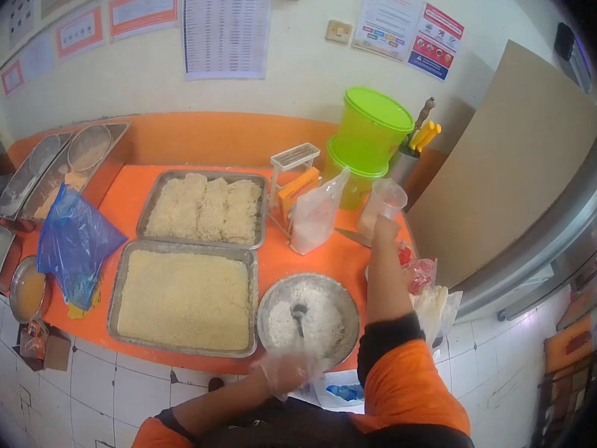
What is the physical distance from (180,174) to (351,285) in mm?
650

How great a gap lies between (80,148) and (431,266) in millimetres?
1349

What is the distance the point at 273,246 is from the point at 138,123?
2.520 feet

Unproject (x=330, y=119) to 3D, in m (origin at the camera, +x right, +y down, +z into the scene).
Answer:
(0.130, -0.408, 0.828)

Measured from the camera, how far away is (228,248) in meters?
0.570

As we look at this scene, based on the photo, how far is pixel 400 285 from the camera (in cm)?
38.8

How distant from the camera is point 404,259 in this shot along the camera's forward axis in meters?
0.567

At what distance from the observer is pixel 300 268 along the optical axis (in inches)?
25.01

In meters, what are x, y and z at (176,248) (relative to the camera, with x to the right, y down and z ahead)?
(-0.319, 0.064, 0.541)

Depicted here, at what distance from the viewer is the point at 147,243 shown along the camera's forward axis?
522 mm

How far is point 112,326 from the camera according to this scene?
374mm

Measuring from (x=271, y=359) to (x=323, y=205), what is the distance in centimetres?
33.9

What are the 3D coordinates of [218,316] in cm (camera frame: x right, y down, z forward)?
(-18.0, 21.3, 47.3)

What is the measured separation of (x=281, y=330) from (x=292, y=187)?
0.340 meters

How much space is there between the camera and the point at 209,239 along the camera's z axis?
583 millimetres

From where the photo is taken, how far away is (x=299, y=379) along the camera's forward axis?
12.26 inches

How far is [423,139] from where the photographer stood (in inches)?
24.60
